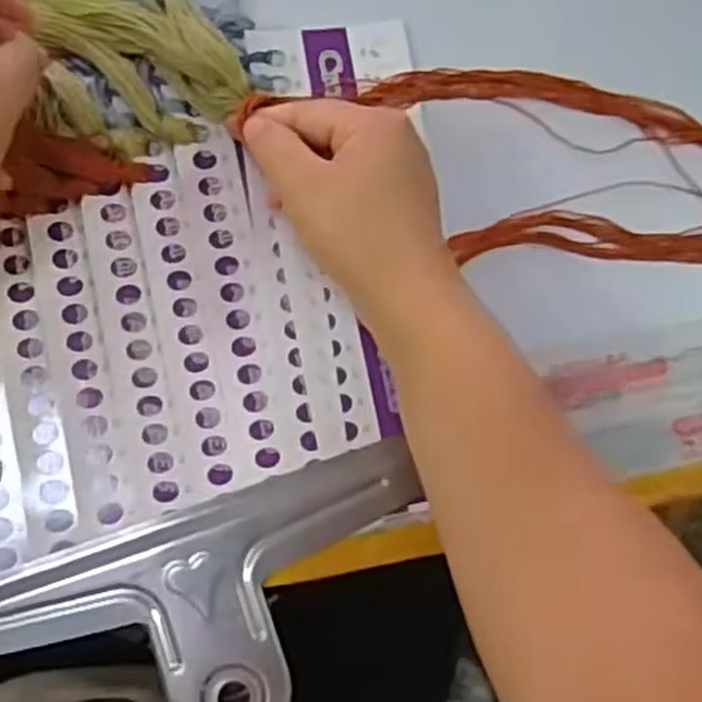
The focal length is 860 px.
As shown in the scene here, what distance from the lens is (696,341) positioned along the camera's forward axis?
45.1 centimetres

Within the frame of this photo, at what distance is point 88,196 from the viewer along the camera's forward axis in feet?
1.316

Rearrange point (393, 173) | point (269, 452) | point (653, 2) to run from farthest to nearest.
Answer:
point (653, 2) → point (269, 452) → point (393, 173)

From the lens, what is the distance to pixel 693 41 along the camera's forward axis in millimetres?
490

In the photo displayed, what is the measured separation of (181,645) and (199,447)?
88 millimetres

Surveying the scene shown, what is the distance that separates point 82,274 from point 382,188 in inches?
5.93

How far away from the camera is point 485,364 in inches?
13.63

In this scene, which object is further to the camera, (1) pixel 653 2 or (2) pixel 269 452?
(1) pixel 653 2

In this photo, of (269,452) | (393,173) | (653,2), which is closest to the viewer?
(393,173)

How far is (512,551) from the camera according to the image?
13.36 inches

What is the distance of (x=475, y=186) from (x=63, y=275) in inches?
8.33

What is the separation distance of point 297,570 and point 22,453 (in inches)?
5.45

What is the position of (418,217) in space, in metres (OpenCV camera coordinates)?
(0.026, -0.055, 0.357)

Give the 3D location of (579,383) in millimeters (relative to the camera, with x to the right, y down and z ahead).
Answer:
(112, 16, 442)

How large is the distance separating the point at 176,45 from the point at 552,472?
10.17 inches

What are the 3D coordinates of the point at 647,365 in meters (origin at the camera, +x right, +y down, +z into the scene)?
(0.147, 0.007, 0.449)

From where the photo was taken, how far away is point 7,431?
387mm

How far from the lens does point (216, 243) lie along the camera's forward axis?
414 millimetres

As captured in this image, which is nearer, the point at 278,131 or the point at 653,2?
the point at 278,131

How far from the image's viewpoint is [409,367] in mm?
362

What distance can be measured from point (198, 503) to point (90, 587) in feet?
0.199

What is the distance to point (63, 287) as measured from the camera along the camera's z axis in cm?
39.7
